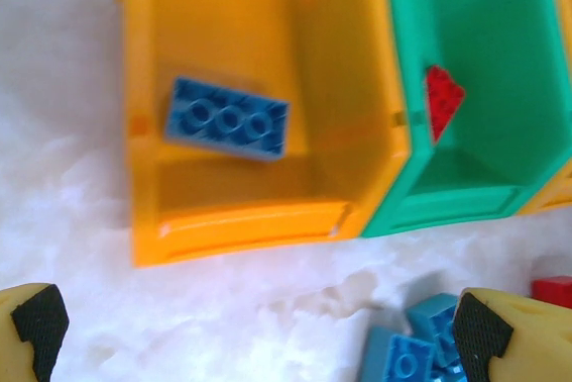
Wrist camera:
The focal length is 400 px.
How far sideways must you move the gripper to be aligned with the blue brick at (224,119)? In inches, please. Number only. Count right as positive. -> -0.7
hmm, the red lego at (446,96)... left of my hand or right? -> right
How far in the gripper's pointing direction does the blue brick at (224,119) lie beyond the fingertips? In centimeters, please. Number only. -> 12.9
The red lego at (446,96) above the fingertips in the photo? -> yes
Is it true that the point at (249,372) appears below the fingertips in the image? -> yes
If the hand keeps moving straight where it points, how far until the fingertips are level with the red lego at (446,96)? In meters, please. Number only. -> 0.189
